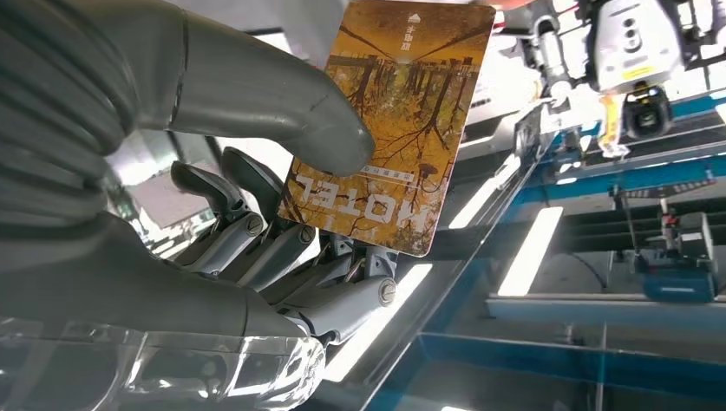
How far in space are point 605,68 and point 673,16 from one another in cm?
26.4

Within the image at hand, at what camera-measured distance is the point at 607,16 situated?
149.5cm

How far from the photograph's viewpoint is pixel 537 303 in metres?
2.276

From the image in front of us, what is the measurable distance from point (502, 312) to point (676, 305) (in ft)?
3.126

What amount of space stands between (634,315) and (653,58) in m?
1.269

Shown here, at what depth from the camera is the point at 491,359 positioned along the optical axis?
2101mm

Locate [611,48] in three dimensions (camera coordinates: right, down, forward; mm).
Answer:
(1031, -649, 1530)

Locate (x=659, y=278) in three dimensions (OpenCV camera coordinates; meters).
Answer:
(1.434, 0.354, 1.773)

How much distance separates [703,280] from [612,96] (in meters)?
0.931

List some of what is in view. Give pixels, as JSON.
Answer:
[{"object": "orange printed room key card", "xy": [395, 118]}]

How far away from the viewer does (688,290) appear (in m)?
1.690

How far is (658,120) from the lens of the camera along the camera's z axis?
1.681 metres

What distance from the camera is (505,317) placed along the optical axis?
2.500m

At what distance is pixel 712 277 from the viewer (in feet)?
5.451

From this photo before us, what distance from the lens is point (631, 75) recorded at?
1.529 m
